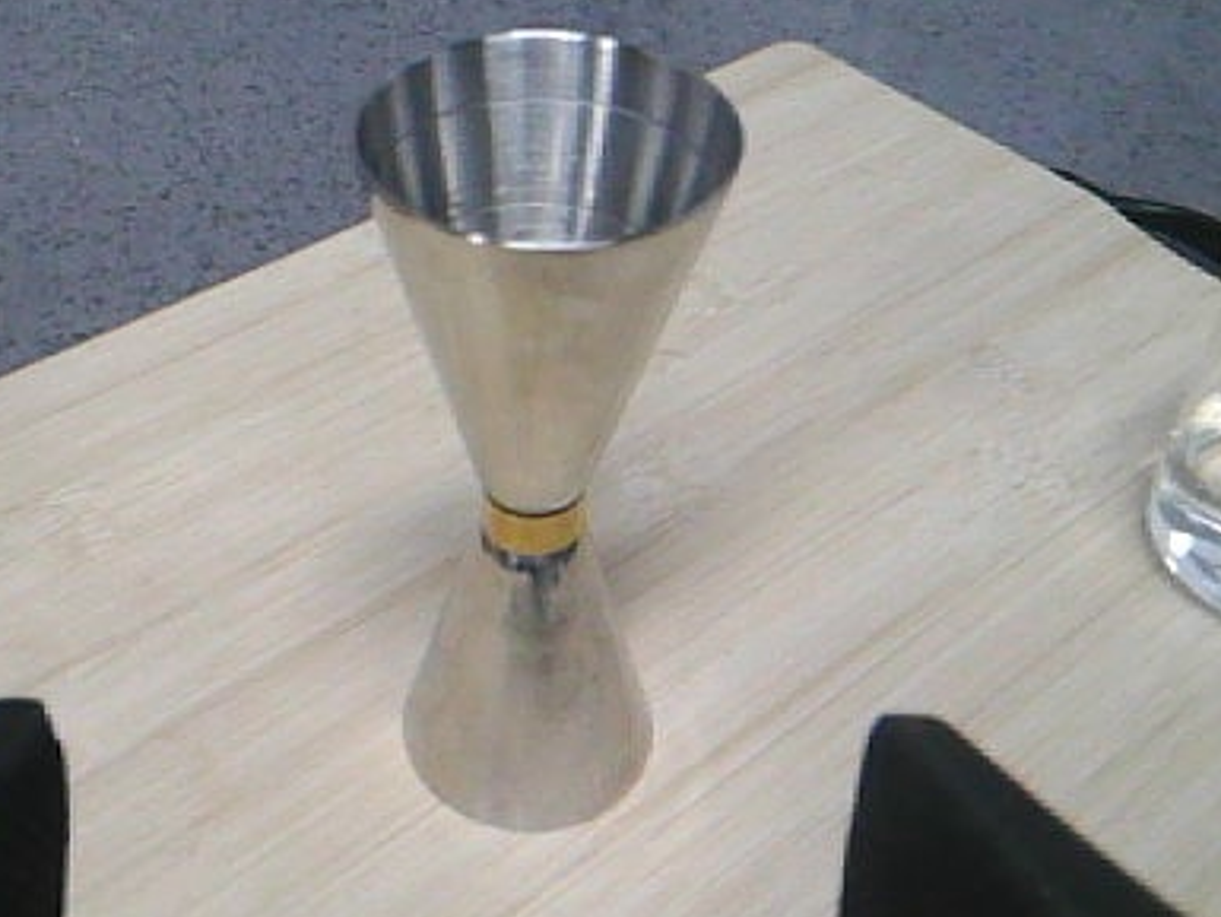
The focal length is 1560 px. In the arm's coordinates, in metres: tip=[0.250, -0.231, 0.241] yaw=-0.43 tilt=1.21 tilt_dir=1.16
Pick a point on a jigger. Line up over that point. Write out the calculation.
Jigger: pixel (547, 172)
Spot straight below the gripper: below the image
Gap right in the image: about 0.009 m
Gap up in the image: about 0.102 m
Image right, in the arm's axes = (cos(yaw), sin(yaw)) = (cos(-0.43), sin(-0.43)) = (0.909, -0.417)
Image up, in the arm's axes = (-sin(yaw), cos(yaw)) = (0.417, 0.909)
Move = gap right * image right + gap up * image up = 0.009 * (0.909, -0.417) + 0.102 * (0.417, 0.909) = (0.051, 0.089) m
Goal = tip + move = (0.250, -0.231) + (0.051, 0.089) = (0.301, -0.142) m
Distance to move = sqrt(0.051^2 + 0.089^2) = 0.103 m
Lined up to begin with (within 0.02 m)? 0.103 >= 0.02, so no
